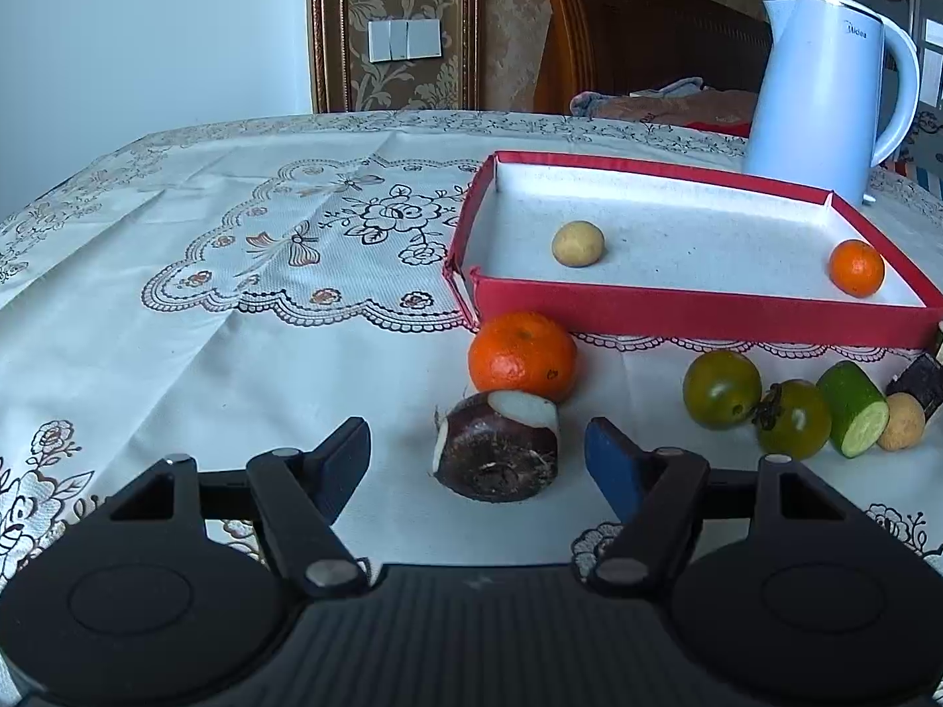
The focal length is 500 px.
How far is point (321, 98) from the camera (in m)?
0.892
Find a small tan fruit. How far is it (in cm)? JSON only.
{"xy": [577, 245], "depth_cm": 28.6}
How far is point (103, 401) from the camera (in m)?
0.187
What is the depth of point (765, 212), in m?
0.376
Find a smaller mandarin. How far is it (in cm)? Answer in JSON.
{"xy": [857, 266], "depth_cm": 26.2}
